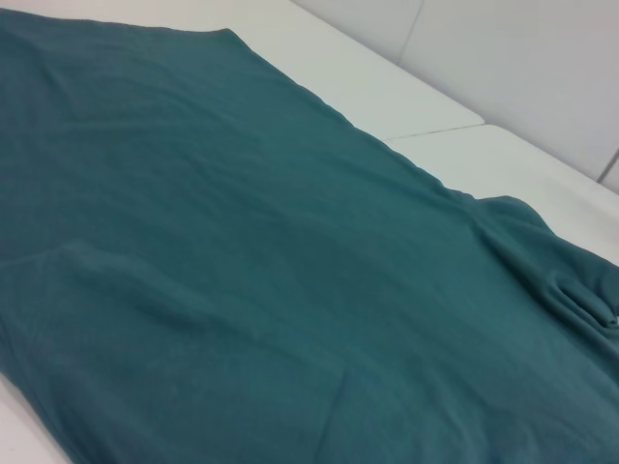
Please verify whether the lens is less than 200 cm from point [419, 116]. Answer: Yes
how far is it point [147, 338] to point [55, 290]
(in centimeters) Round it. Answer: About 6 cm.
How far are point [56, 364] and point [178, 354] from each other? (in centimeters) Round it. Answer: Around 6 cm.
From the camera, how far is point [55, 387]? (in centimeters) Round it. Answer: Roughly 29 cm from the viewpoint.
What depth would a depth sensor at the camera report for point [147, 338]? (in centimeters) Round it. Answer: That's 33 cm.
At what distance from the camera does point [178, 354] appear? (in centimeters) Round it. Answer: 33 cm.
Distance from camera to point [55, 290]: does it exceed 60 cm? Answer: No
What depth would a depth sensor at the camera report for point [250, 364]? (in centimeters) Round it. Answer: Estimated at 34 cm.
